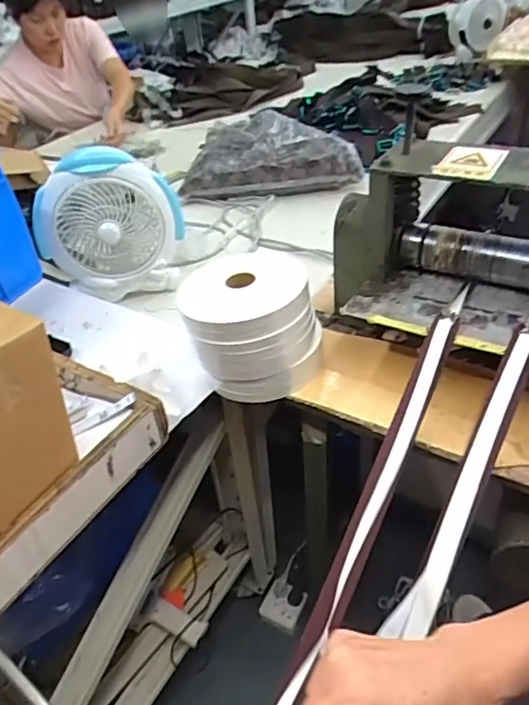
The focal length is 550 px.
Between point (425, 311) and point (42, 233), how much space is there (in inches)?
26.64

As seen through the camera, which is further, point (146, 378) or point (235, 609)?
point (235, 609)

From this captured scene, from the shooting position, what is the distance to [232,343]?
0.657 metres

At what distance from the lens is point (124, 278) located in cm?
102.8

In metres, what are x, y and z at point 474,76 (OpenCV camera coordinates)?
(0.816, -1.074, 2.125)

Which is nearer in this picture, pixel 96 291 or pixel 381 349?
pixel 381 349

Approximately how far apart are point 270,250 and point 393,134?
67.5 cm

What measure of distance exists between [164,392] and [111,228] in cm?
39.2

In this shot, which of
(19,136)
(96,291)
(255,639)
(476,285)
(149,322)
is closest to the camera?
(476,285)

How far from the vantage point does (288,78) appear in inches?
96.40

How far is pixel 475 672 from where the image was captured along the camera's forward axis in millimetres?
279

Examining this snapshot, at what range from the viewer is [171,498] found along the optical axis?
35.09 inches

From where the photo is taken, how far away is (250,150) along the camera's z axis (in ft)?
4.449

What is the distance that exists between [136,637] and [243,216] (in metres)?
0.927

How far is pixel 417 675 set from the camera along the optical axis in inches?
10.65

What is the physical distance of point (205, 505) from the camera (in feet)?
3.867

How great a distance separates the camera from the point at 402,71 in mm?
2479

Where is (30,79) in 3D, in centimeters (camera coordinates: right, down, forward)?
(-75.7, -88.3, 176.4)

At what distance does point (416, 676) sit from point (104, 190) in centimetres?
85.6

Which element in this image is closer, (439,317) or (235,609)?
(439,317)

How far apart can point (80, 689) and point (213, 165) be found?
1113 millimetres

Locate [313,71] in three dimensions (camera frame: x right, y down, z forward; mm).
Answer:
(234, -1353, 2624)

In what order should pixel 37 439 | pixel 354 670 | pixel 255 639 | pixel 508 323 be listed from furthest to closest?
pixel 255 639 > pixel 508 323 > pixel 37 439 > pixel 354 670
